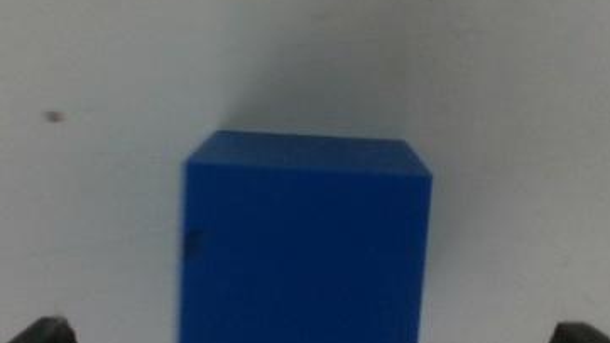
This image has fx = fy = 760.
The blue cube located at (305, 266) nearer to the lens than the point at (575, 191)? yes
